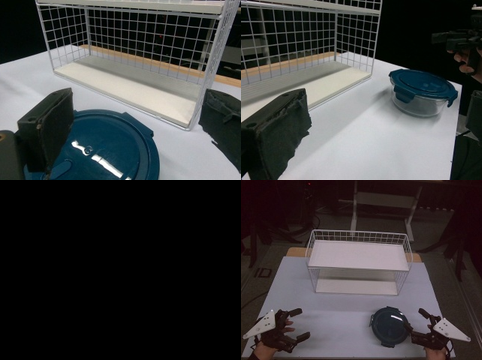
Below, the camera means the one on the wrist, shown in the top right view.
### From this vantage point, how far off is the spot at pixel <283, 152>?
~6.9 centimeters.

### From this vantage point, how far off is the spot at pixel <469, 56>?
~38.6 centimeters.

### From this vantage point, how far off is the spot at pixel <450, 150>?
~27.5 centimeters.

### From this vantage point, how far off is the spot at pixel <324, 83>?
~42.2 centimeters.

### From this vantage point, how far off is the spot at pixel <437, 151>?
~27.0 centimeters.

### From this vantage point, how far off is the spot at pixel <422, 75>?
~40.5 centimeters.

